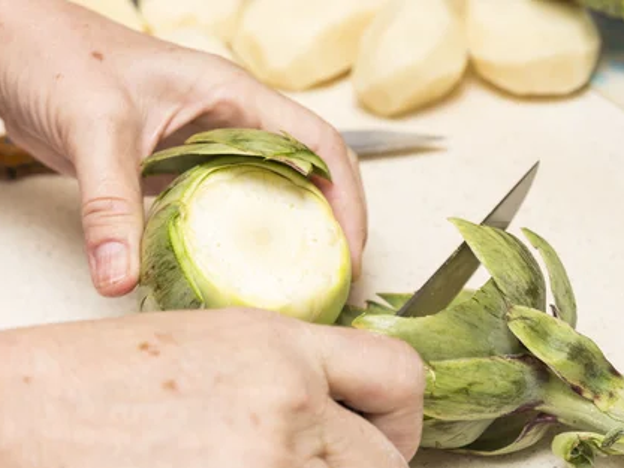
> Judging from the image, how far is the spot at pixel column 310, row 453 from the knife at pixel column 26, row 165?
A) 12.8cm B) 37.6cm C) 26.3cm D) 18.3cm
C) 26.3cm
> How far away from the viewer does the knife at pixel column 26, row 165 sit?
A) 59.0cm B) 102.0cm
A) 59.0cm
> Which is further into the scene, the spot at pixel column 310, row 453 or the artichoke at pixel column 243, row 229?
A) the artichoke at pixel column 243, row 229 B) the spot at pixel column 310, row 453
A) the artichoke at pixel column 243, row 229
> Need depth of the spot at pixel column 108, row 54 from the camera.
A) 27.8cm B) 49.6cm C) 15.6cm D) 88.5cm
B) 49.6cm
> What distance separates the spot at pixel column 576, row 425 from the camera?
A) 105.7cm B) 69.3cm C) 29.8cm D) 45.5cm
D) 45.5cm
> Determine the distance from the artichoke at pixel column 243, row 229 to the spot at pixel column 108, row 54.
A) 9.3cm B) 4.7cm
A) 9.3cm
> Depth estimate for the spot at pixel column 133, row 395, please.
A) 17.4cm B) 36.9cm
B) 36.9cm
